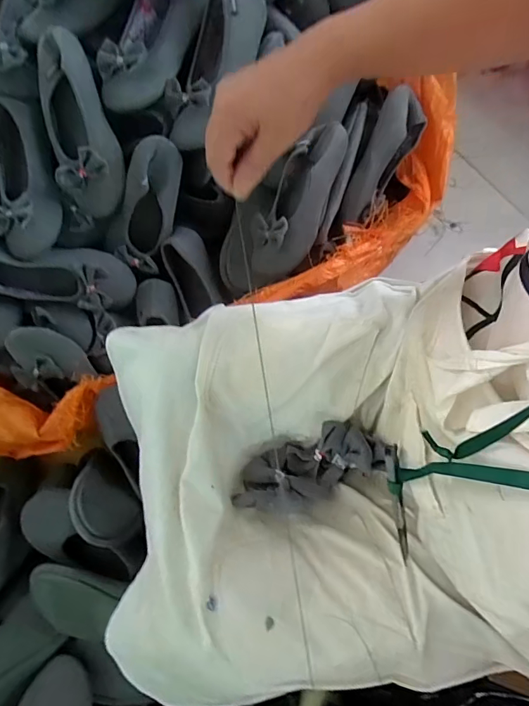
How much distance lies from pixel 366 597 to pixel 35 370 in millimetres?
538

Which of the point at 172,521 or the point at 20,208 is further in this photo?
the point at 20,208

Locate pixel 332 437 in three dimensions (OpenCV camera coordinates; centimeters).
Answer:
(6.8, 8.4, 43.9)

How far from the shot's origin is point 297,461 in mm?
442

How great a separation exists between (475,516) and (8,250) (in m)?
0.70

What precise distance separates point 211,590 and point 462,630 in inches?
8.51

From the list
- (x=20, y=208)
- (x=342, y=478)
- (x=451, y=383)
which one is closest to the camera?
(x=451, y=383)

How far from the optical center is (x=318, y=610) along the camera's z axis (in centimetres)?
37.2

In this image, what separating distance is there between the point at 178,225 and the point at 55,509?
0.47 m

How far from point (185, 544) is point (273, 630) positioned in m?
0.10

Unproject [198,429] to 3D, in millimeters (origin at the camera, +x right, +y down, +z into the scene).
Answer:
(-61, 71, 411)

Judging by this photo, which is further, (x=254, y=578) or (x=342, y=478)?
(x=342, y=478)

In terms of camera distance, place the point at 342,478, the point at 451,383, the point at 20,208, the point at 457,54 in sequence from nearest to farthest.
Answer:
1. the point at 451,383
2. the point at 457,54
3. the point at 342,478
4. the point at 20,208

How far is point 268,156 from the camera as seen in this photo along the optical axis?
36.7cm

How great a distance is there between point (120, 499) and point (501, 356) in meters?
0.56

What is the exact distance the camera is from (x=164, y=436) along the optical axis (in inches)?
16.46

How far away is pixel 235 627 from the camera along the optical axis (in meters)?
0.37

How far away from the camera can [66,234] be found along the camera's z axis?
2.298ft

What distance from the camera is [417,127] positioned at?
0.69 m

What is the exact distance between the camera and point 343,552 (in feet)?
1.32

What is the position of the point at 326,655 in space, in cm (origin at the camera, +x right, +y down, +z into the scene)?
(5.1, 25.0, 36.6)

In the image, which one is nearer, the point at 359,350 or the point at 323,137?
the point at 359,350

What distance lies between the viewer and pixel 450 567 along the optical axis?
0.35m
